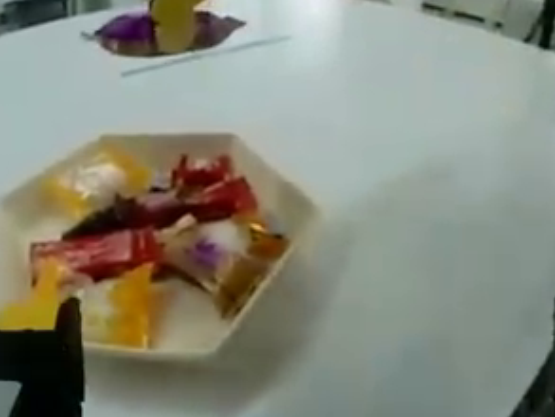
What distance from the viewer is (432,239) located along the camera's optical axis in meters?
0.262

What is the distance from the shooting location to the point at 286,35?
0.685 meters

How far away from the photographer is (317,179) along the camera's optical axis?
323mm

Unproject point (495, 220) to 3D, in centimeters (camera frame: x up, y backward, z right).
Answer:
(-1.5, -27.2, 16.3)

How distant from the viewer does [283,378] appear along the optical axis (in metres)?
0.188

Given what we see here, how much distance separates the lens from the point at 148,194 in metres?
0.280

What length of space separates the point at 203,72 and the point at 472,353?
1.564 feet

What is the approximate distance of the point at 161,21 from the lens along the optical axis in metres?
0.163

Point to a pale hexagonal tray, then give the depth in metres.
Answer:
(194, 323), 0.208 metres

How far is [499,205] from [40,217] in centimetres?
35.0

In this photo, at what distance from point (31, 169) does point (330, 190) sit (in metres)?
0.277

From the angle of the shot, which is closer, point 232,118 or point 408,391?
point 408,391

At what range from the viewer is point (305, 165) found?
0.339 m

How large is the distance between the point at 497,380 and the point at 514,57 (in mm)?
657

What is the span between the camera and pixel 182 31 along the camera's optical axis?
0.556 feet

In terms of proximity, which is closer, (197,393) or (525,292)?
(197,393)

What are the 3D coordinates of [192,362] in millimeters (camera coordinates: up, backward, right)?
(-81, -194, -44)
